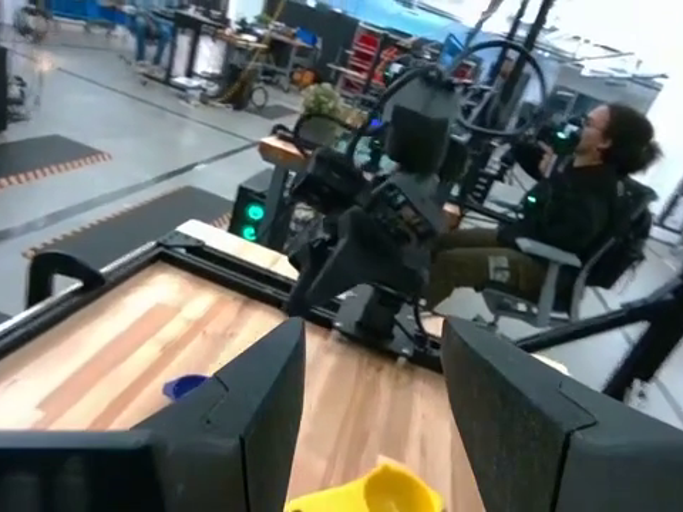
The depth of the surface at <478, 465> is 8.5 cm.
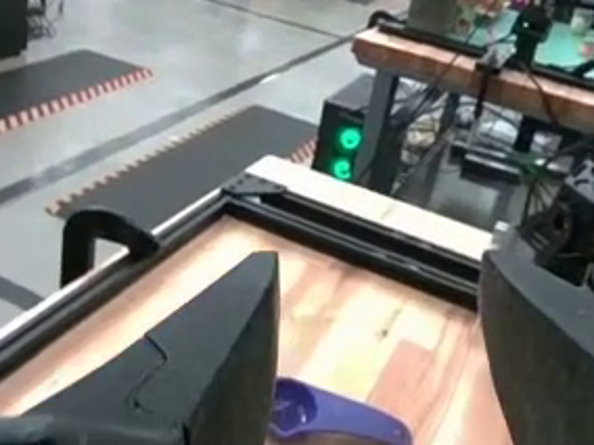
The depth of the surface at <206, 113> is 334.6 cm.
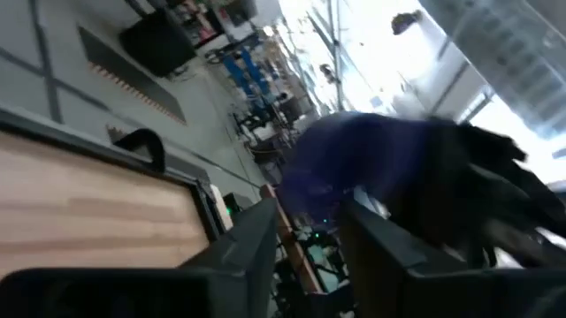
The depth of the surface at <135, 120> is 246.8 cm.
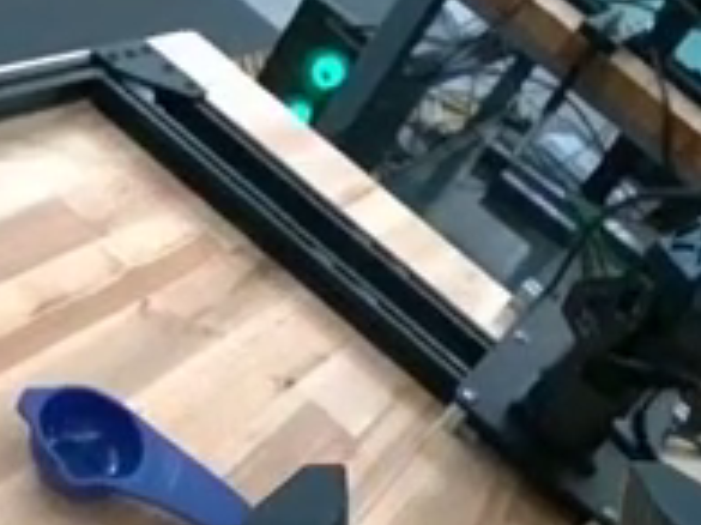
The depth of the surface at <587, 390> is 67.3 cm.
